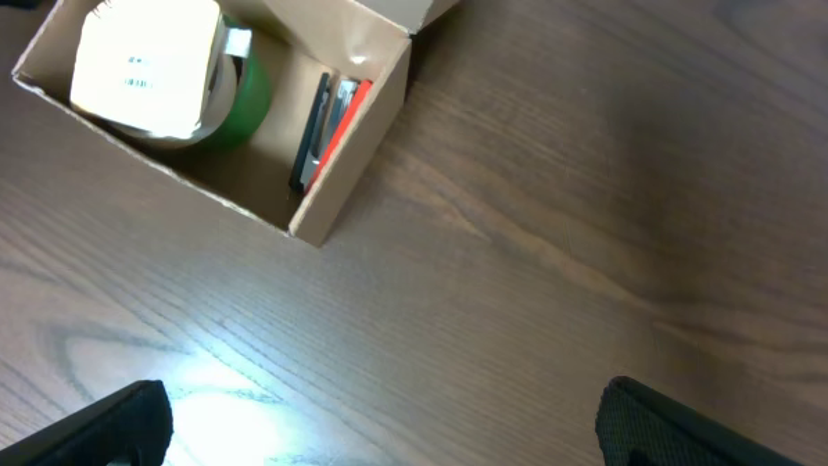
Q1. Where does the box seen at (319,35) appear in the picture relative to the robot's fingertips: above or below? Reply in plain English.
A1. The box seen at (319,35) appears above the robot's fingertips in the picture.

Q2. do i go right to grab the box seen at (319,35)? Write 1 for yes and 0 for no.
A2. 0

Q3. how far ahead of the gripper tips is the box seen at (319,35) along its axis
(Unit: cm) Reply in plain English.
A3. Moving straight along its axis, the tool tip reaches the level of the box seen at (319,35) after 27.4 cm.

